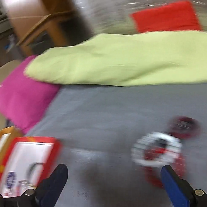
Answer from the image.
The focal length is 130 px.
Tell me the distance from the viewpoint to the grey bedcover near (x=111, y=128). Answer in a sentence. The grey bedcover near (x=111, y=128) appears at a camera distance of 0.269 m.
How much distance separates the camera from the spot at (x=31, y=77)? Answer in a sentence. The distance between the lens and the spot at (x=31, y=77) is 0.485 m.
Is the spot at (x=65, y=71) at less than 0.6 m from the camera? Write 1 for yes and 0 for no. 1
